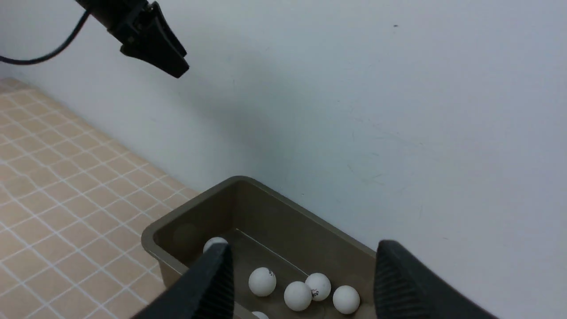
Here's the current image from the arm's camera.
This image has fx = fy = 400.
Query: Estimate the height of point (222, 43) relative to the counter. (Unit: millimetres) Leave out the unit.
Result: 288
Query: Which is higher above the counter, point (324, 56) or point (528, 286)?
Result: point (324, 56)
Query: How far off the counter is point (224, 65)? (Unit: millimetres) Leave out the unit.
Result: 256
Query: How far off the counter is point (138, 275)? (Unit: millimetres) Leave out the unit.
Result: 0
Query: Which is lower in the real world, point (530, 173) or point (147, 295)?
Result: point (147, 295)
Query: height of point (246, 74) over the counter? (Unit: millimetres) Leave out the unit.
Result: 259
